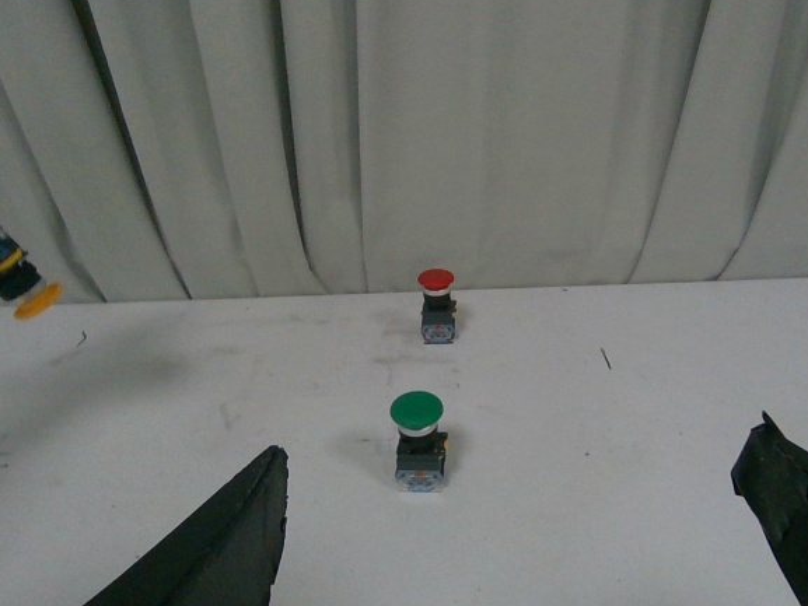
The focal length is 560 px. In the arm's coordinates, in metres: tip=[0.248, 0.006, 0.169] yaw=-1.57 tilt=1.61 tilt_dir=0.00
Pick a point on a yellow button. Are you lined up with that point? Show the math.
Yellow button: pixel (31, 305)
Going straight down, the gripper lands: below the picture
Error right in the picture ≈ -0.323 m
Error up in the picture ≈ 0.293 m
Picture right, in the arm's axes = (cos(yaw), sin(yaw)) = (cos(-1.57), sin(-1.57)) = (0.001, -1.000)
Picture up, in the arm's axes = (-sin(yaw), cos(yaw)) = (1.000, 0.001)
Move = error right * picture right + error up * picture up = -0.323 * (0.001, -1.000) + 0.293 * (1.000, 0.001) = (0.293, 0.323) m
New position = tip + move = (0.248, 0.006) + (0.293, 0.323) = (0.541, 0.329) m
Distance to move = sqrt(0.293^2 + 0.323^2) = 0.436 m
Lined up (within 0.02 m)? 0.436 >= 0.02, so no
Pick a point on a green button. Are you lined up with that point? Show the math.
Green button: pixel (418, 434)
Going straight down, the gripper lands: below the picture
Error right in the picture ≈ -0.035 m
Error up in the picture ≈ 0.233 m
Picture right, in the arm's axes = (cos(yaw), sin(yaw)) = (cos(-1.57), sin(-1.57)) = (0.001, -1.000)
Picture up, in the arm's axes = (-sin(yaw), cos(yaw)) = (1.000, 0.001)
Move = error right * picture right + error up * picture up = -0.035 * (0.001, -1.000) + 0.233 * (1.000, 0.001) = (0.233, 0.035) m
New position = tip + move = (0.248, 0.006) + (0.233, 0.035) = (0.481, 0.041) m
Distance to move = sqrt(0.233^2 + 0.035^2) = 0.236 m
Lined up (within 0.02 m)? 0.236 >= 0.02, so no
